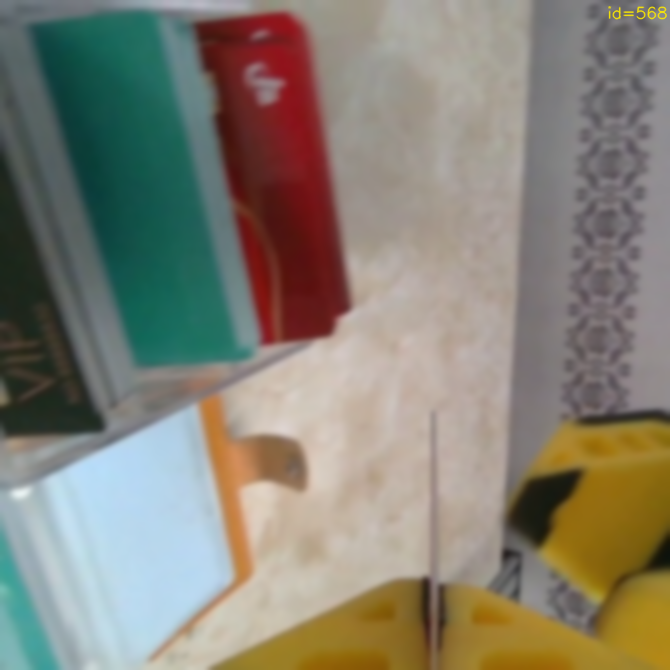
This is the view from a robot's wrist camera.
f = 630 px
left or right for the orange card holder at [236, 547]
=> Left.
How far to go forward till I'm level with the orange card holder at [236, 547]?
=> 0.142 m.
